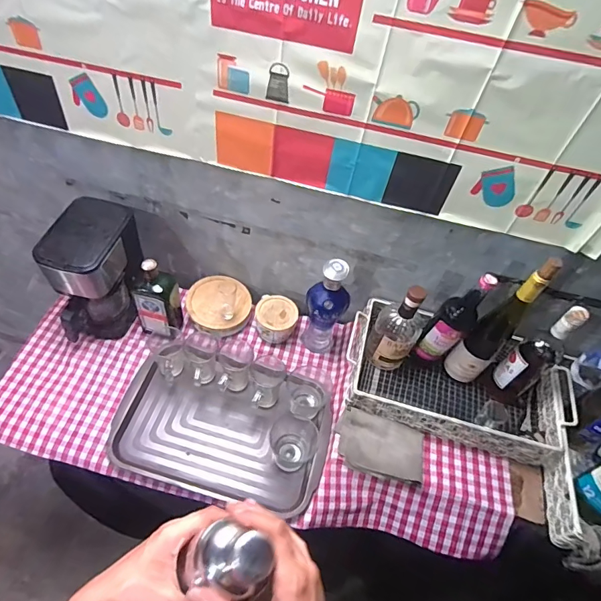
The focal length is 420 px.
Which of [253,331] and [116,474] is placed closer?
[116,474]

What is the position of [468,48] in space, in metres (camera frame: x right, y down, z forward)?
(0.220, -0.333, 0.591)

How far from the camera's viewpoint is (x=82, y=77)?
2.397ft

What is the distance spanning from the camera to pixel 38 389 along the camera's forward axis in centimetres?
85.1

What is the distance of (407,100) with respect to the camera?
652 millimetres

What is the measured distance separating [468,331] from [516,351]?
98 mm

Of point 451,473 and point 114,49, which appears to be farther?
point 451,473

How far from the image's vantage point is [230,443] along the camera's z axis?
847 millimetres

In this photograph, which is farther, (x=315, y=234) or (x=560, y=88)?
(x=315, y=234)

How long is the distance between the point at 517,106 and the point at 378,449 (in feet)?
2.01

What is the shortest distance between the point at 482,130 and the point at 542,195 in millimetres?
153

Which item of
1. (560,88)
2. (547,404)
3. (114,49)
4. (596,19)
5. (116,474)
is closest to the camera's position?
(596,19)

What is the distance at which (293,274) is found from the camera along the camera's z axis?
0.97 metres

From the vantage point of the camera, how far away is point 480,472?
0.83 meters

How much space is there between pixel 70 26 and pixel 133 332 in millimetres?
587

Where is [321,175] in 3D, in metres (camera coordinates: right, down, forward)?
(0.034, -0.224, 0.778)

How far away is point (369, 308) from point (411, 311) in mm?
144

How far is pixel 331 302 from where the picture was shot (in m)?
0.86

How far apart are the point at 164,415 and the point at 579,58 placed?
2.908ft

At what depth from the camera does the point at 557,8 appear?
542 millimetres

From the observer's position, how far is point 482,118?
64.9 centimetres

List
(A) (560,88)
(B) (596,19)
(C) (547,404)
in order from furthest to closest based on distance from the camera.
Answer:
(C) (547,404) → (A) (560,88) → (B) (596,19)

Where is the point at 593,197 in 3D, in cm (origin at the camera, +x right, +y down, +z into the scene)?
(45.8, -15.8, 70.1)
